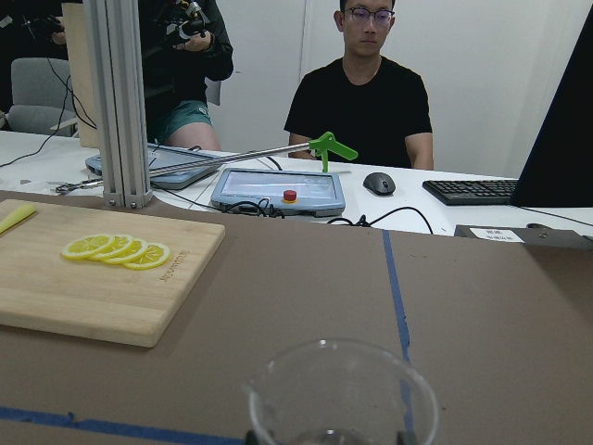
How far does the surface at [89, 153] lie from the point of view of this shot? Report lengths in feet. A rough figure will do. 4 feet
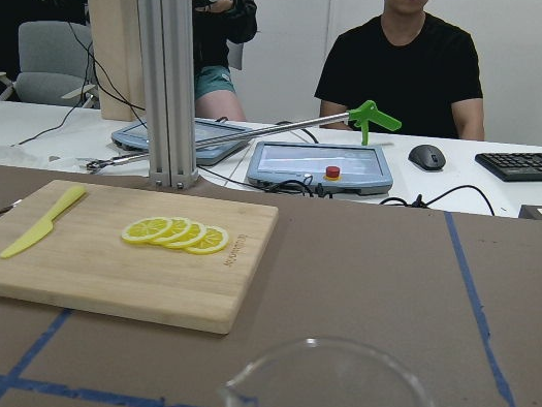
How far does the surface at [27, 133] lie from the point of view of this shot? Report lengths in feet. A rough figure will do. 4 feet
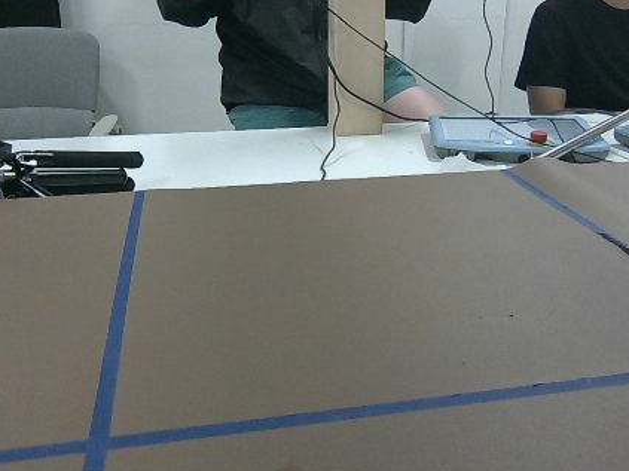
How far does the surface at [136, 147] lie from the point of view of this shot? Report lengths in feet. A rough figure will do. 4 feet
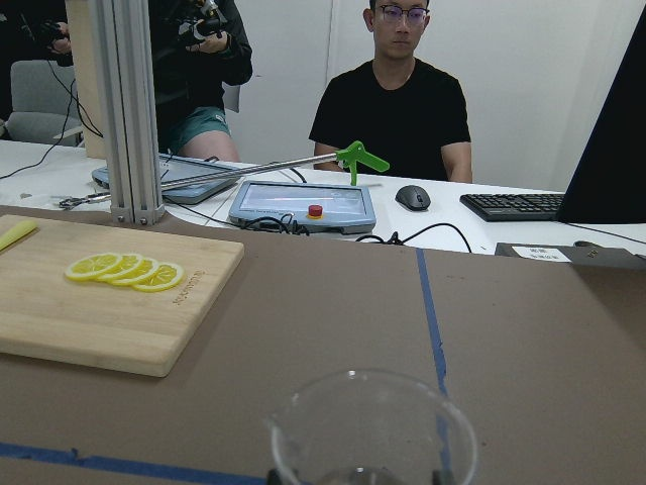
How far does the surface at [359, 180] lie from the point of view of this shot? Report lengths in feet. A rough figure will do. 4 feet
